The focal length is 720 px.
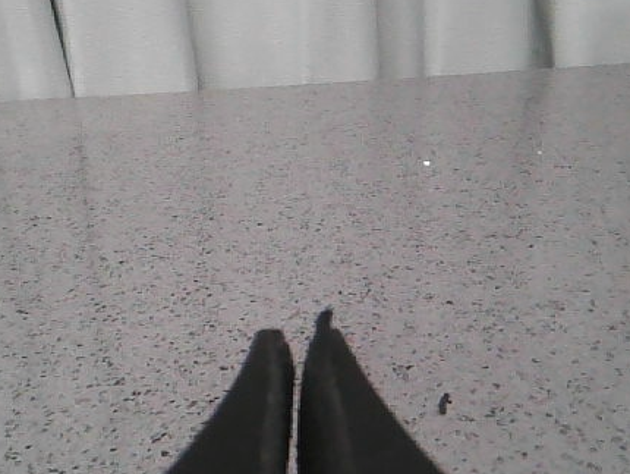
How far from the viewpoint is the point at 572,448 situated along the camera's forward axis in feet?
0.758

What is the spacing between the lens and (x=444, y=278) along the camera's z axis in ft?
1.059

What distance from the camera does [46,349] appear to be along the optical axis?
11.33 inches

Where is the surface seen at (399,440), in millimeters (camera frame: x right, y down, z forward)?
(9, 22, 83)

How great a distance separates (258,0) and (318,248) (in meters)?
0.333

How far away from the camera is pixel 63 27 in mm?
591

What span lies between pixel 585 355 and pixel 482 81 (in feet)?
1.257

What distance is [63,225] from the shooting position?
1.273 ft

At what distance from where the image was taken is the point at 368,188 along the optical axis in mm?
414

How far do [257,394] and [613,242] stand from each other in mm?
295

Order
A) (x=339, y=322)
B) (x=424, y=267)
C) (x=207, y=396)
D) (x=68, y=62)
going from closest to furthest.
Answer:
(x=207, y=396)
(x=339, y=322)
(x=424, y=267)
(x=68, y=62)

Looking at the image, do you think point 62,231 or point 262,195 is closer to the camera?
point 62,231

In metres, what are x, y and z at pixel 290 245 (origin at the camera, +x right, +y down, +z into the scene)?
(-0.012, 0.004, 0.356)

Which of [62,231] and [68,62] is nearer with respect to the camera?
[62,231]

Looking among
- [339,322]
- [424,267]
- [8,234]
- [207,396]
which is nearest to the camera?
[207,396]

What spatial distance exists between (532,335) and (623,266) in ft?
0.240

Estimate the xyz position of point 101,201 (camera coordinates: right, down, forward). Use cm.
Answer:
(-12.3, -2.0, 41.3)

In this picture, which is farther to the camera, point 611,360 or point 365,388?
point 611,360

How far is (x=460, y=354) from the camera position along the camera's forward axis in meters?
0.275

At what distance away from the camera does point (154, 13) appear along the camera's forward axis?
1.927ft

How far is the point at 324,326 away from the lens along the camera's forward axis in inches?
11.01

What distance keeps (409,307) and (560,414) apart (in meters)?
0.077

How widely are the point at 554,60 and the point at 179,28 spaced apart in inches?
13.17
